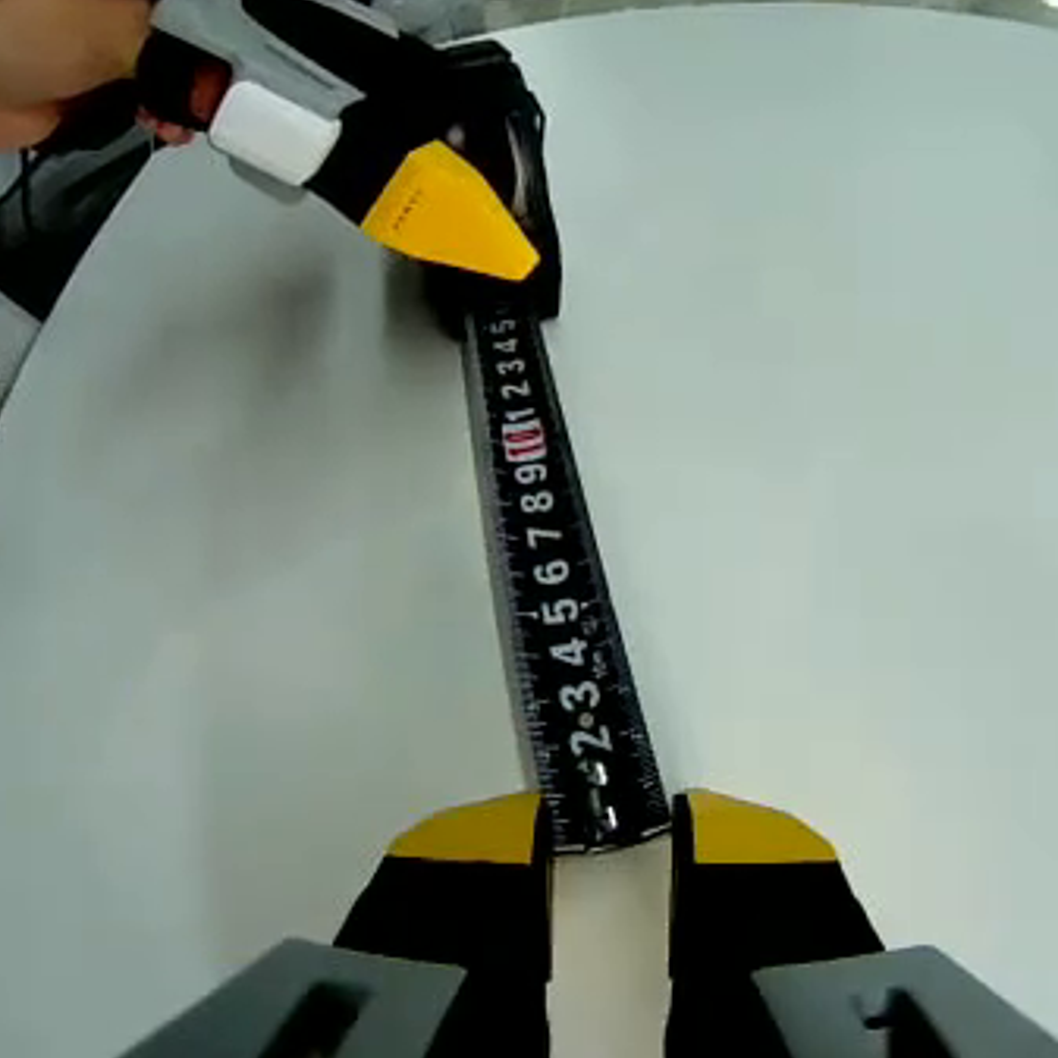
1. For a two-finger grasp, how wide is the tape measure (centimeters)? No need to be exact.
The span of the tape measure from edge to edge is 2 cm.
